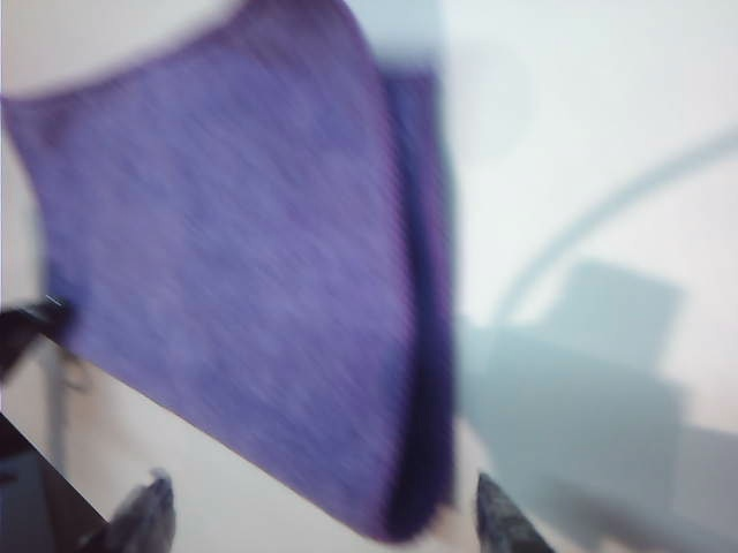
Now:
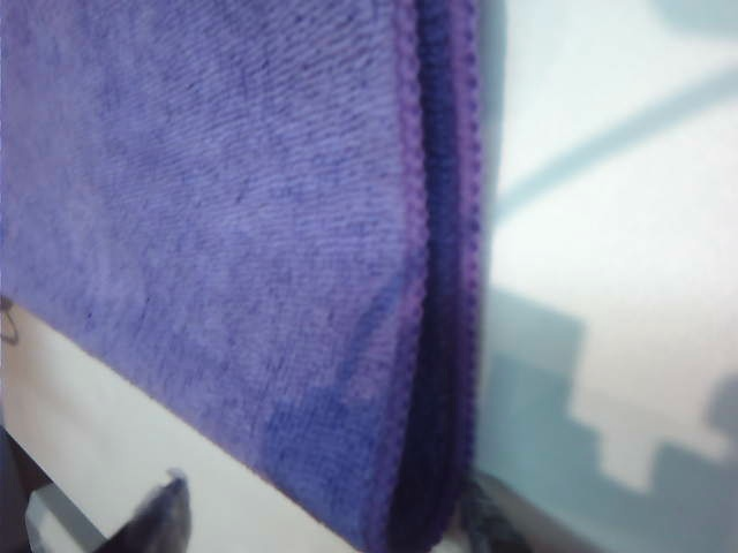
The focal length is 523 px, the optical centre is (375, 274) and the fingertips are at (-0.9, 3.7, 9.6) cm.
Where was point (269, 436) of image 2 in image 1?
[302, 457]
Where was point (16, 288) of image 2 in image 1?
[98, 353]
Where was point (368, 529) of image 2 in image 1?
[373, 519]
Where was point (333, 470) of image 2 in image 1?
[350, 478]
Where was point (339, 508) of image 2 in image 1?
[353, 505]
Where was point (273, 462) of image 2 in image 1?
[304, 476]
